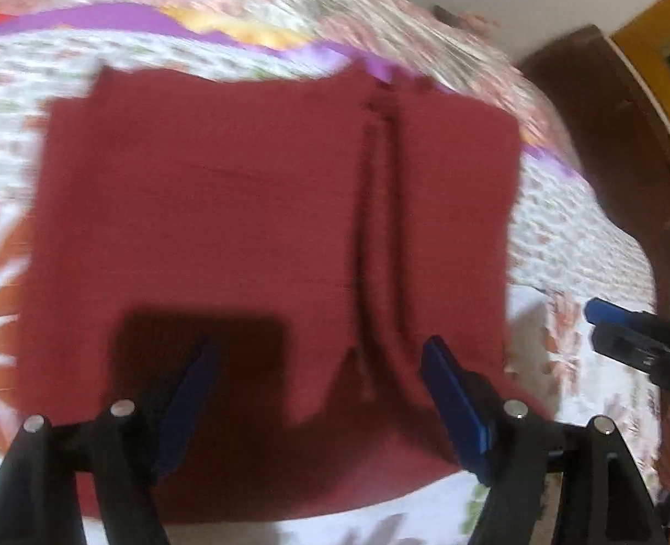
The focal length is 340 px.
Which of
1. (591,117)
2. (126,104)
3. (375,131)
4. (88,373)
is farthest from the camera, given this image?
(591,117)

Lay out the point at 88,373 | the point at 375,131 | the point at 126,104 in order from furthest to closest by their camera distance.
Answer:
the point at 375,131 > the point at 126,104 > the point at 88,373

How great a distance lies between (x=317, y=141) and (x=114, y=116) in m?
0.13

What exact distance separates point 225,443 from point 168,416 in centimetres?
10.0

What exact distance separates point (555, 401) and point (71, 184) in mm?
479

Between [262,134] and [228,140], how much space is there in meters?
0.02

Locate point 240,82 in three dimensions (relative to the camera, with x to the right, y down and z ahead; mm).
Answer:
(-63, -128, 194)

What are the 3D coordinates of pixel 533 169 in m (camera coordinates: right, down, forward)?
(0.236, -0.119, 0.335)

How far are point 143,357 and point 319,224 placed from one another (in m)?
0.13

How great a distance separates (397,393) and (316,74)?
0.24 metres

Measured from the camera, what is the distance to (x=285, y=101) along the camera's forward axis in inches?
8.09

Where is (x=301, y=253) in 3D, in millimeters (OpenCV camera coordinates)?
(-20, -11, 199)

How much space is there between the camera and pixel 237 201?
0.19 metres

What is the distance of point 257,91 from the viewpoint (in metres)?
0.20

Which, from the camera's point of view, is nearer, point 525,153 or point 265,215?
point 265,215

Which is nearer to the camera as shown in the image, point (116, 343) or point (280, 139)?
point (116, 343)

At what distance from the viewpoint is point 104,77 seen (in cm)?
14.4

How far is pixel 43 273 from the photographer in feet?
0.41

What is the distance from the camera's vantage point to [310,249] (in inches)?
7.95

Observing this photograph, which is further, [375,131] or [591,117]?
[591,117]

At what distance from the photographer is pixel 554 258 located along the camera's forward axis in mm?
347

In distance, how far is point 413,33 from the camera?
829 millimetres

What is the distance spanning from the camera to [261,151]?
19.6 centimetres
